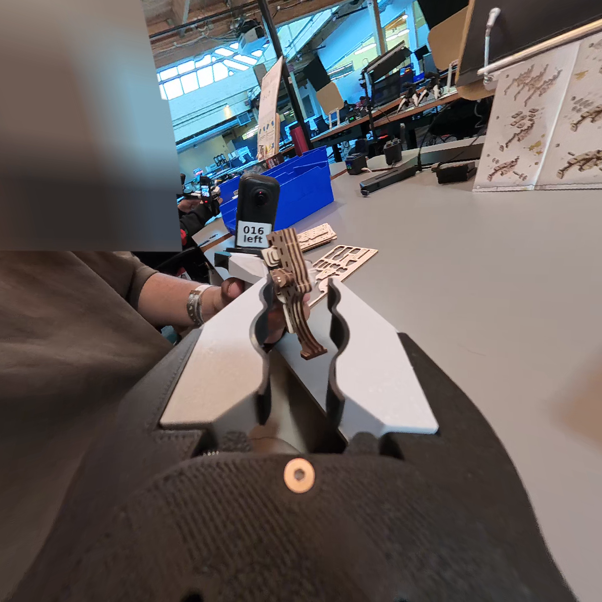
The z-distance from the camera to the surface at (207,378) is seven centimetres.
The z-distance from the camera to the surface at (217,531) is four centimetres.
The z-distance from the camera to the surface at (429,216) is forty-two centimetres.
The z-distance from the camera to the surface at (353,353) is eight centimetres.
